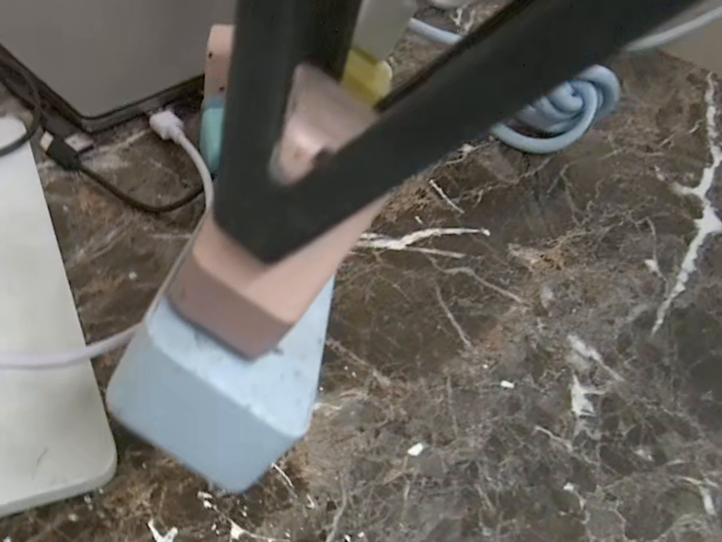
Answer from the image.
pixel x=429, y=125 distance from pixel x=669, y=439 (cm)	24.1
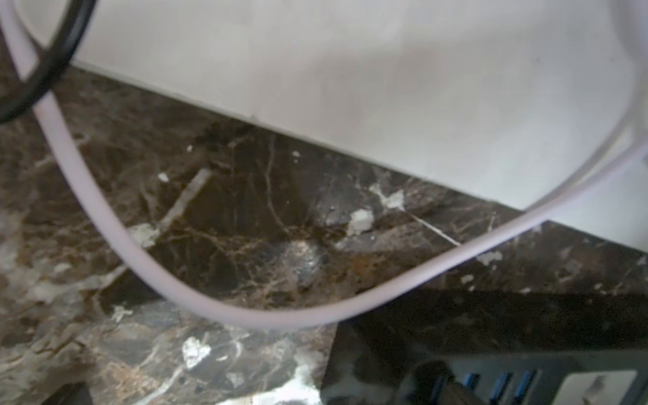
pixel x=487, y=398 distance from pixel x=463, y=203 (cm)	5.4
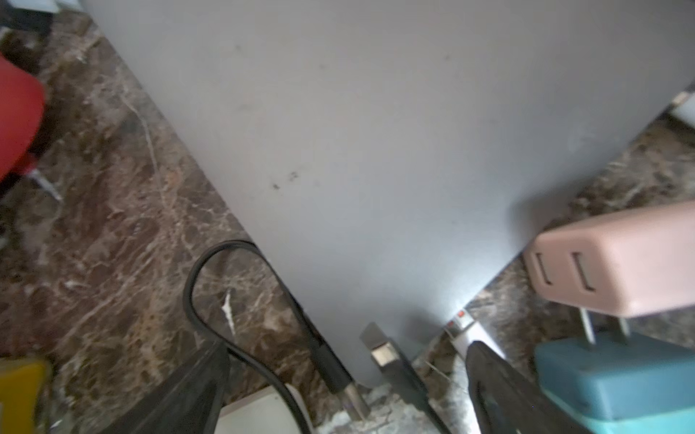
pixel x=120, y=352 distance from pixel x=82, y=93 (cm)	13.1
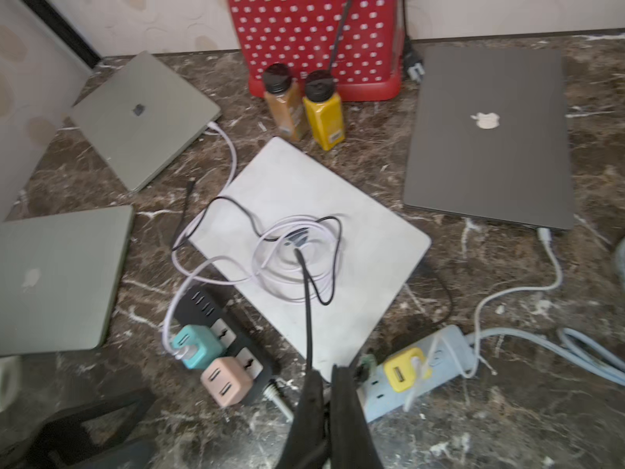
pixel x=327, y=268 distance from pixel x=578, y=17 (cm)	60.0
